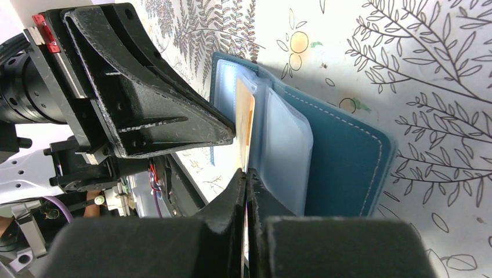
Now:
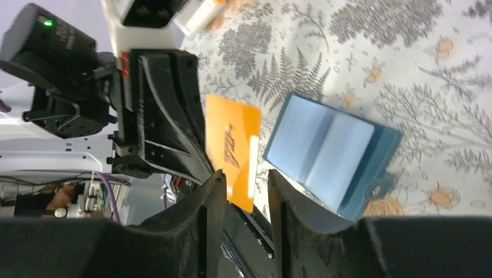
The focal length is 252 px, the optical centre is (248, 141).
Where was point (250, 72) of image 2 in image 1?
[171, 23]
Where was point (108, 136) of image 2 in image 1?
[45, 152]
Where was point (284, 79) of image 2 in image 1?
[205, 24]
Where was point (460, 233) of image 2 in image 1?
on the gripper
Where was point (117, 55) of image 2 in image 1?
moved
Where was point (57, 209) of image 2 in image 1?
[95, 198]
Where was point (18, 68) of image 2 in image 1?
moved
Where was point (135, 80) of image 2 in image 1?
moved
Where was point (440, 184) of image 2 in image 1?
out of view
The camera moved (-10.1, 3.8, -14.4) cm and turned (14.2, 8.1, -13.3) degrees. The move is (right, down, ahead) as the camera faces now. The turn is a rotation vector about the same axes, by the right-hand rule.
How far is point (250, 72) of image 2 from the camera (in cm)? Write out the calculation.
In image 1: (171, 23)
Lens distortion: small
Corrected for the turn = (171, 23) rotated by (-14.2, -8.1, 13.3) degrees = (161, 71)
Parallax in x = 161 − 250 = -89 px
Pixels from centre = 161 − 248 = -87 px
Depth = (focal length × move right − pixels from centre × move ahead) ÷ parallax = (252 × (-10.1) − (-87) × (-14.4)) ÷ (-89) = (-2545.2 − 1252.8) ÷ (-89) = -3798 ÷ (-89) = 42.7 cm
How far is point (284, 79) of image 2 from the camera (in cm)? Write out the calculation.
In image 1: (205, 24)
Lens distortion: small
Corrected for the turn = (205, 24) rotated by (-14.2, -8.1, 13.3) degrees = (192, 81)
Parallax in x = 192 − 284 = -92 px
Pixels from centre = 192 − 248 = -56 px
Depth = (focal length × move right − pixels from centre × move ahead) ÷ parallax = (252 × (-10.1) − (-56) × (-14.4)) ÷ (-92) = (-2545.2 − 806.4) ÷ (-92) = -3351.6 ÷ (-92) = 36.4 cm
